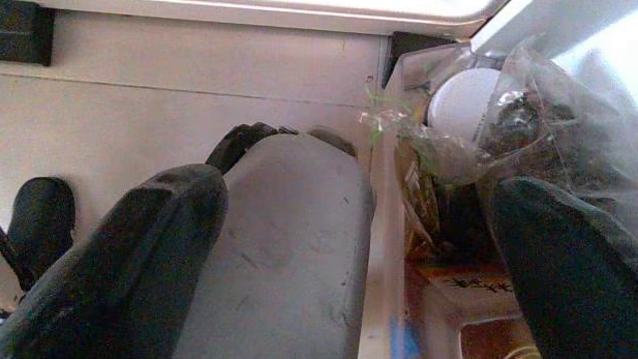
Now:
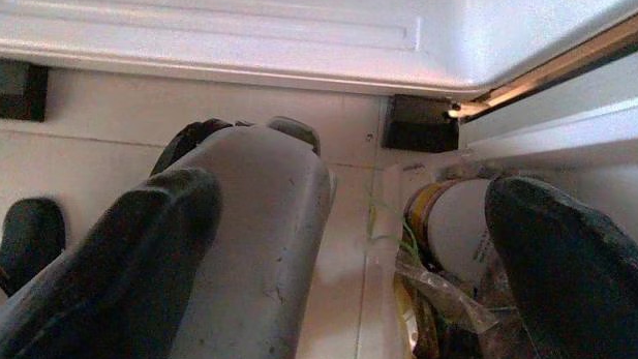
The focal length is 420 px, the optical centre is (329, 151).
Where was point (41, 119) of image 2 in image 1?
[48, 63]
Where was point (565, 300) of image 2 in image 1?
on the gripper
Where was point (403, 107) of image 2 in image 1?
[403, 46]
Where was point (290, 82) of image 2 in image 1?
[294, 18]
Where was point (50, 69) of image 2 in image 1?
[56, 11]
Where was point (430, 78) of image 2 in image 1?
[429, 10]
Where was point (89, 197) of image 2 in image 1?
[95, 140]
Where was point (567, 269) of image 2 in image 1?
on the gripper
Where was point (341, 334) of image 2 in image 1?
hidden
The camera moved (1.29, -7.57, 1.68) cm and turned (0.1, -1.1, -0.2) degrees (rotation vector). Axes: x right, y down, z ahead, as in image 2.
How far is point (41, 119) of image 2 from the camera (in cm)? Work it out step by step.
In image 1: (48, 63)
Lens distortion: small
Without the rotation = (48, 63) rotated by (-0.1, 1.1, 0.2) degrees = (60, 64)
Shift in y = 64 - 119 = -55 px
Pixels from centre = 64 - 151 = -87 px
Depth = (focal length * move down - pixels from centre * move ahead) / shift = (420 * (-7.57) - (-87) * 1.68) / (-55) = (-3179.4 - (-146.16)) / (-55) = -3033.24 / (-55) = 55.1 cm
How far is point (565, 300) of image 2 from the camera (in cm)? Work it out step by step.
In image 1: it moves with the camera, so can't triangulate
Estimated depth ≈ 7.4 cm
